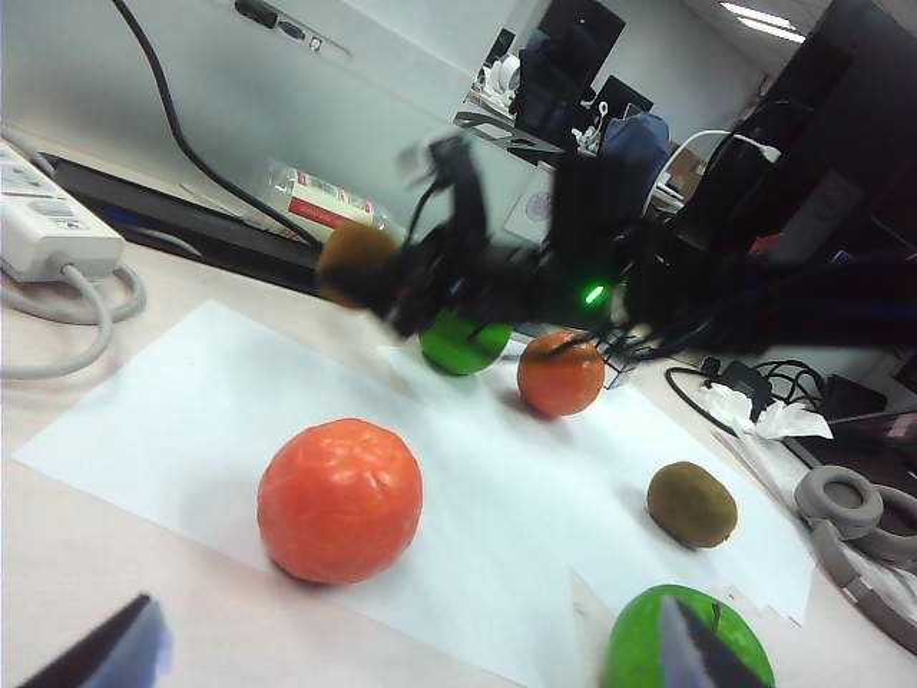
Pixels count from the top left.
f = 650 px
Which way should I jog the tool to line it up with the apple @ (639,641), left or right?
right
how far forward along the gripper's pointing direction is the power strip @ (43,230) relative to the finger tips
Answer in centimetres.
28.3 cm more.
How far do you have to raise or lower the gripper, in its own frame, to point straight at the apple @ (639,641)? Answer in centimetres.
For the arm to point straight at the apple @ (639,641), its up/down shift in the tool frame is 20.5 cm down.
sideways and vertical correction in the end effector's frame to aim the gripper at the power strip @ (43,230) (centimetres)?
Move 23.1 cm to the left and 4.1 cm down.
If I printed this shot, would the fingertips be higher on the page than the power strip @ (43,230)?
No.
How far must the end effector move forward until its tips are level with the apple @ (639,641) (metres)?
The apple @ (639,641): 0.148 m.
